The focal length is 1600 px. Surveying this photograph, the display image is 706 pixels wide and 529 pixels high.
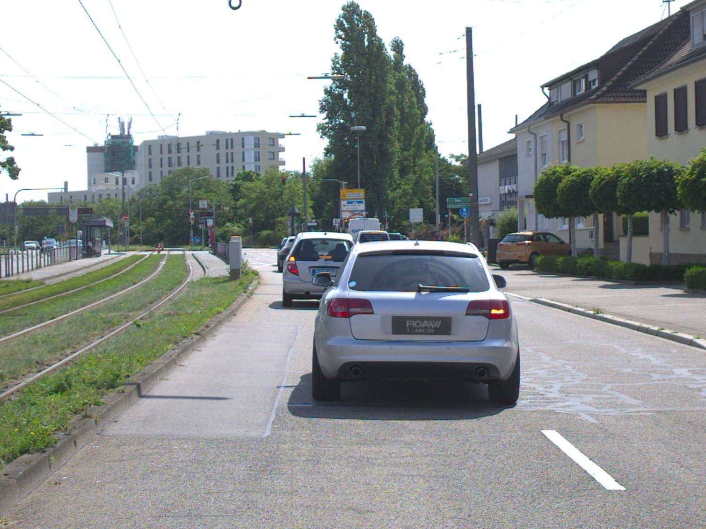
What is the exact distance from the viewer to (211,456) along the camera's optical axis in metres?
10.9

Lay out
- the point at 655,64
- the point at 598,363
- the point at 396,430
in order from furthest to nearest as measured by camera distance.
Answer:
the point at 655,64 > the point at 598,363 > the point at 396,430

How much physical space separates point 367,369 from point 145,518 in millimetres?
4813

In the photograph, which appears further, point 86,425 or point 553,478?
point 86,425

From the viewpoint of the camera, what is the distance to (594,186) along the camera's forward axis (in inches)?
2148

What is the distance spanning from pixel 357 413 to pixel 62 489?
457cm

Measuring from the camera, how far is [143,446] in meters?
11.4

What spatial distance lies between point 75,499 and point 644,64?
5944cm

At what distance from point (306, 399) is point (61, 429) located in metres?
4.07

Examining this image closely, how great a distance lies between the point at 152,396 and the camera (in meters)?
14.7

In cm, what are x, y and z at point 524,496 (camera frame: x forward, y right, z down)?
(941, 101, 135)

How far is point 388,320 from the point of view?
13191 mm

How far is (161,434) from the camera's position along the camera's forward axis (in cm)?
1211

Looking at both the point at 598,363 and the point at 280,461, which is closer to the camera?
the point at 280,461

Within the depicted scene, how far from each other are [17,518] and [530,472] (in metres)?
3.42

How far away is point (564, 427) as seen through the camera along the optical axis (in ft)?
41.8

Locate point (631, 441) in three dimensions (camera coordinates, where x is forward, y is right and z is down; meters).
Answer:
(11.98, 2.08, 1.31)

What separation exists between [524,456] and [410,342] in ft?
7.59

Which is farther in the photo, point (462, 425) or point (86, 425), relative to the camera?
point (462, 425)

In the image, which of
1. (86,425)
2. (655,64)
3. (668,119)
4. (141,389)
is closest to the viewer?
(86,425)

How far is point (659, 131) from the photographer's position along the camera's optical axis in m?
65.4

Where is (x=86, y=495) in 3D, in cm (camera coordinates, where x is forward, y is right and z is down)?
(930, -155, 133)

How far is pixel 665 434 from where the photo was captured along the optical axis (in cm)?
1238
